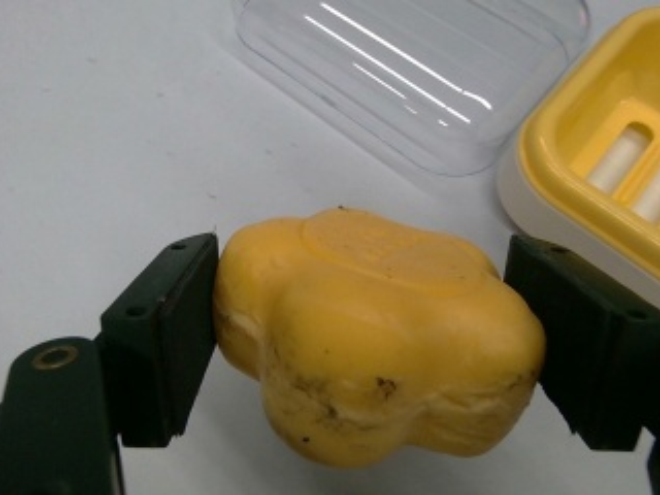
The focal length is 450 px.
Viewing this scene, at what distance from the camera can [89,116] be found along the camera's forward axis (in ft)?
0.580

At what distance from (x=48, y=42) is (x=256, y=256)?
17.9 cm

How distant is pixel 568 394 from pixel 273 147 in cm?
13.0

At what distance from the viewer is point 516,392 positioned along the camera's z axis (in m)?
0.074

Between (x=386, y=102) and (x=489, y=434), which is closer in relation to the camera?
(x=489, y=434)

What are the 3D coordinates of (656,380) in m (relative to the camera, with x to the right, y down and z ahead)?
(0.049, 0.020, 0.068)

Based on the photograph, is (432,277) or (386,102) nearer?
(432,277)

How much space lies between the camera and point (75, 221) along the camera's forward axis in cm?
15.9

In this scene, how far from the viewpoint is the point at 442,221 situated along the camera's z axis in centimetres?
16.1

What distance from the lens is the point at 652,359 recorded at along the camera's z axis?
67 millimetres

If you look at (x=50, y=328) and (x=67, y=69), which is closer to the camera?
(x=50, y=328)

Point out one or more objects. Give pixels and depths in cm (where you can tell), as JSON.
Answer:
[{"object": "clear plastic lid", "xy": [423, 62]}, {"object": "lumpy yellow soap bar", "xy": [382, 331], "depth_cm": 6.8}, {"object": "yellow slotted soap dish", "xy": [555, 133], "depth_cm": 13.6}]

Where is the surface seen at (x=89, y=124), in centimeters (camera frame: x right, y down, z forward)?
(-9.5, -4.9, 17.5)

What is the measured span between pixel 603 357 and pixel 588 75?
0.110 meters

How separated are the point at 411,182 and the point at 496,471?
0.321 feet

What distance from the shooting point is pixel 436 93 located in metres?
0.183

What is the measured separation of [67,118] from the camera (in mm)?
176

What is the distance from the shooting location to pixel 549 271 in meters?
0.083
